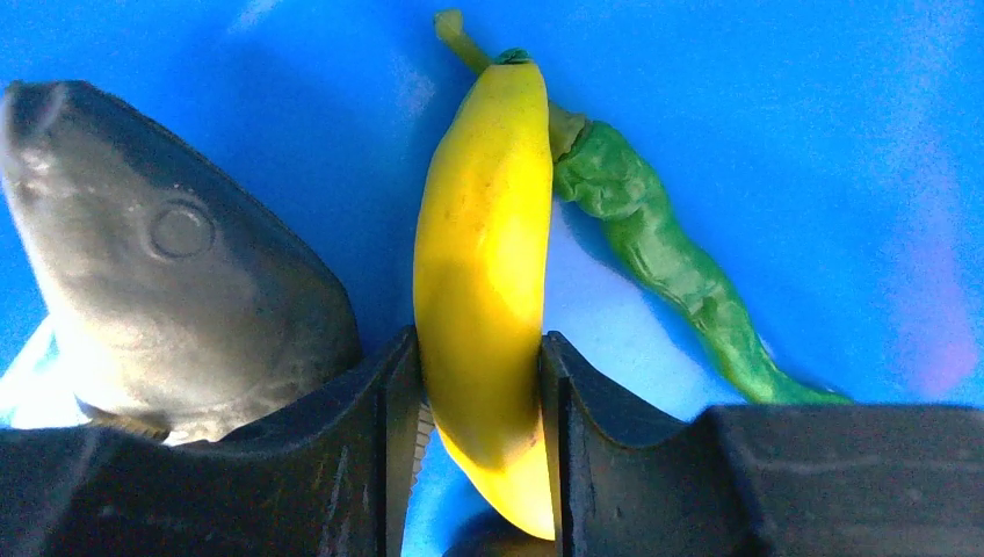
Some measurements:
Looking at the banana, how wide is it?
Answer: around 0.032 meters
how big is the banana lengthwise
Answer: around 0.112 meters
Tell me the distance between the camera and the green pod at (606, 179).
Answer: around 0.136 meters
